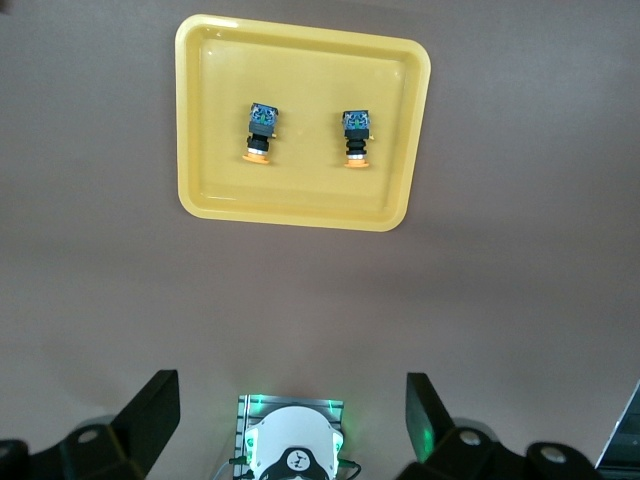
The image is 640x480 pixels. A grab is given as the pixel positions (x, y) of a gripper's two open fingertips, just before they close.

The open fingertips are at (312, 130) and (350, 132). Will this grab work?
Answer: No

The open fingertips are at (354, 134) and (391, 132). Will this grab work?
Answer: No

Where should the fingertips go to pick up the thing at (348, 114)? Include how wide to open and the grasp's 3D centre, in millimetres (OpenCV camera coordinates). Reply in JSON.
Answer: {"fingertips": [[336, 139], [373, 138]], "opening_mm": 53, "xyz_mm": [46, -147, 555]}

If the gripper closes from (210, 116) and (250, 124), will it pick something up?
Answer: No

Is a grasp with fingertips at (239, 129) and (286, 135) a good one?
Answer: Yes

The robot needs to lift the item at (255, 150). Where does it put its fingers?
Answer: [[243, 130], [282, 137]]

